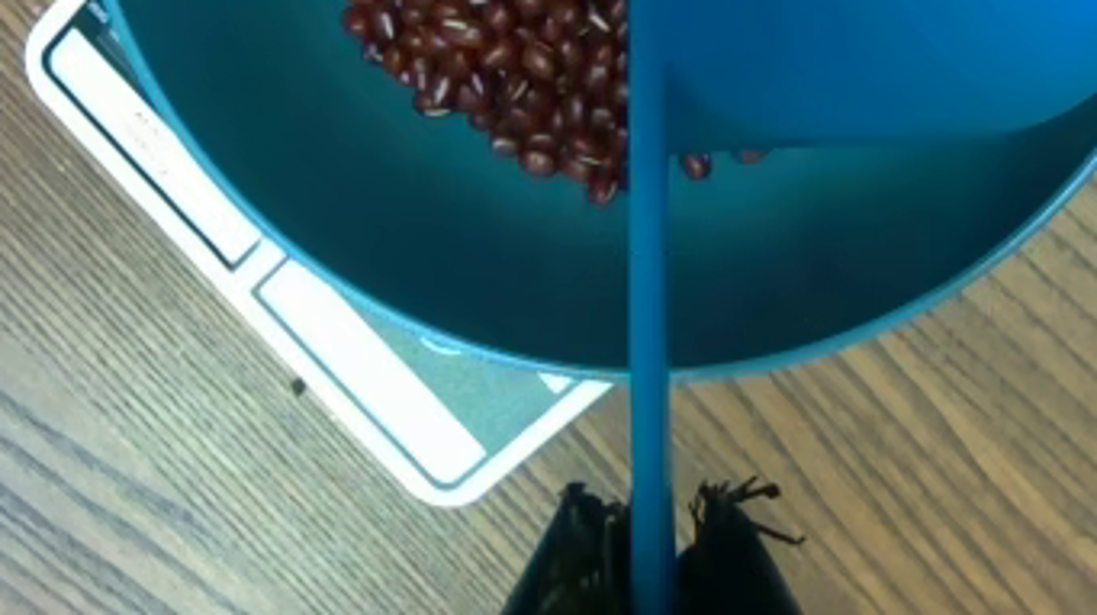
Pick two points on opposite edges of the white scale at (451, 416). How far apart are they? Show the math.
True span ≈ 15.0 cm
Edges: (26, 52), (526, 452)
Apparent span = sqrt((526 - 26)^2 + (452 - 52)^2) = 640 px
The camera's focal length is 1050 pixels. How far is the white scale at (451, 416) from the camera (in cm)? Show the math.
Depth = focal length * true span / apparent span = 1050 * 15.0 / 640 = 24.6 cm
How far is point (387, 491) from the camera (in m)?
0.266
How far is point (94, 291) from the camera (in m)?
0.264
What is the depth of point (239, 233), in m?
0.244
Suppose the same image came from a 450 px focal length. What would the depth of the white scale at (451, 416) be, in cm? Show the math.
Depth = focal length * true span / apparent span = 450 * 15.0 / 640 = 10.5 cm
